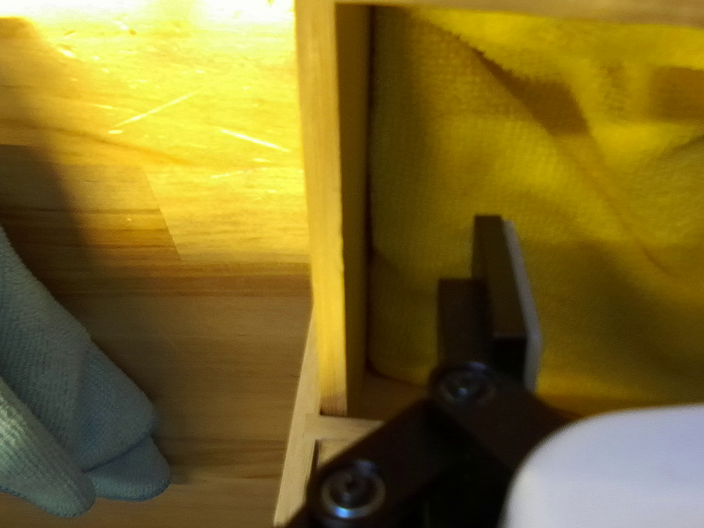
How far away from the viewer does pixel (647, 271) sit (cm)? Maybe 19.2 cm.
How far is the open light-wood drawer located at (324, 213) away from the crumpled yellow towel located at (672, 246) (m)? 0.103 m or so.
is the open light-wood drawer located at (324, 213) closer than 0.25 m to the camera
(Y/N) Y
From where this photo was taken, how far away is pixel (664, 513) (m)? Around 0.065 m.
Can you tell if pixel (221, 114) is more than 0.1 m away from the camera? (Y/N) Y
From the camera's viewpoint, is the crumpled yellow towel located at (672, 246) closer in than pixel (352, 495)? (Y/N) N
